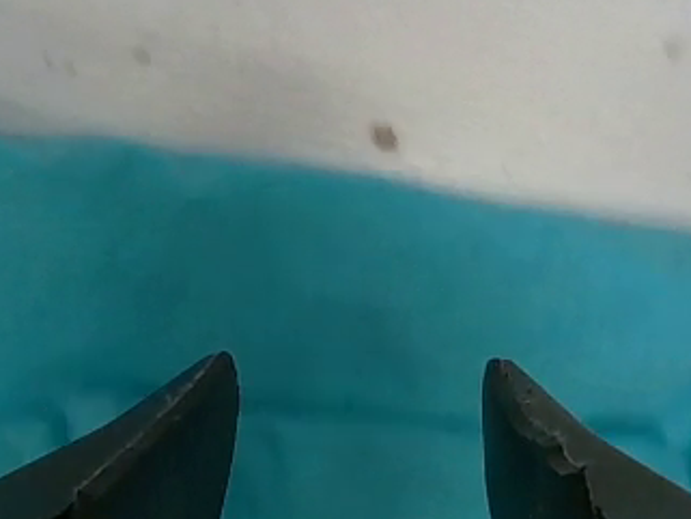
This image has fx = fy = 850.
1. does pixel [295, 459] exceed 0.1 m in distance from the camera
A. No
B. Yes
B
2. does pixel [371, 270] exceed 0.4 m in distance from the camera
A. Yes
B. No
B
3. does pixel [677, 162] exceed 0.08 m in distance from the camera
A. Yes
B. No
A
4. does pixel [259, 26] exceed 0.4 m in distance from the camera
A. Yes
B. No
B
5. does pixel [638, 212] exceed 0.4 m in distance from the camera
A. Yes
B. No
B
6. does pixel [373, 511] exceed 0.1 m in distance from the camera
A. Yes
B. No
A
